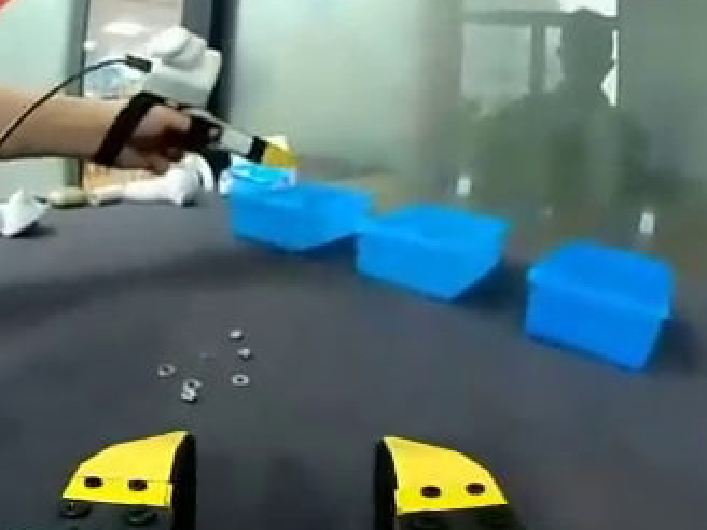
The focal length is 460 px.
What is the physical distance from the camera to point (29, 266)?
37.6 cm

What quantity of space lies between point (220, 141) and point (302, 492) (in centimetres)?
35.2

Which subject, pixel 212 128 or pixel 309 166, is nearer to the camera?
pixel 212 128

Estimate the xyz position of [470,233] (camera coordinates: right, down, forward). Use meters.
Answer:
(0.140, -0.035, 0.532)

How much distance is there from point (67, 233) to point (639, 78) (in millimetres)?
774

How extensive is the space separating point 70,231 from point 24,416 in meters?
0.396

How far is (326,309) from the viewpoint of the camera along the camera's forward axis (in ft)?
1.231

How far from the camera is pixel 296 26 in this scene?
0.800 meters

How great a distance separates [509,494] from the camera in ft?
0.601

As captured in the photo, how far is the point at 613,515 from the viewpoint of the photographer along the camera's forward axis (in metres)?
0.163

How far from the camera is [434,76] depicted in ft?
2.186

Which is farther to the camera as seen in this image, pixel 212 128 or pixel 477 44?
pixel 477 44

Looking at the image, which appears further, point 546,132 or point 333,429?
point 546,132

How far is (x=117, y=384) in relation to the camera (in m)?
0.230

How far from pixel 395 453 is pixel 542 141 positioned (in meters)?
0.595

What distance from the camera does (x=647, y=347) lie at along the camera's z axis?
0.947ft

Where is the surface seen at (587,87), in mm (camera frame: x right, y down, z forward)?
(328, -231, 533)

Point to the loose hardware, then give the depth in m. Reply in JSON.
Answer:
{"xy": [190, 395], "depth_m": 0.233}
